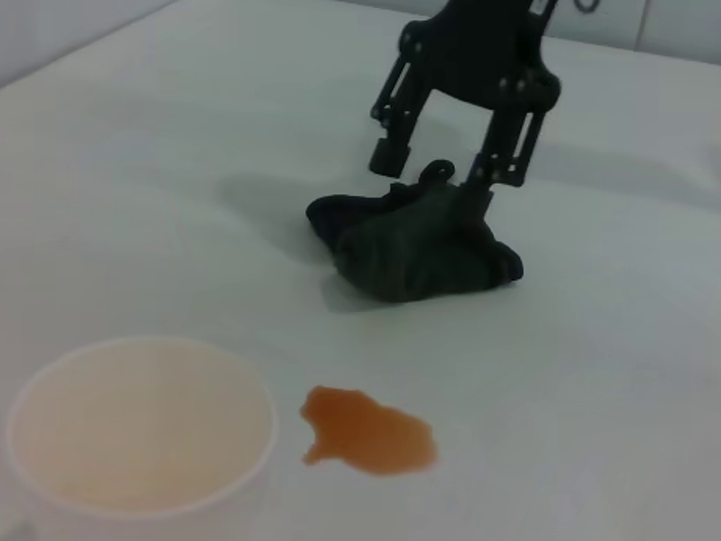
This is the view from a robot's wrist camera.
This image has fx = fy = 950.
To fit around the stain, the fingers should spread 0.05 metres.
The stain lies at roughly 0.39 metres from the camera.
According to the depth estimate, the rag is 0.48 metres from the camera.
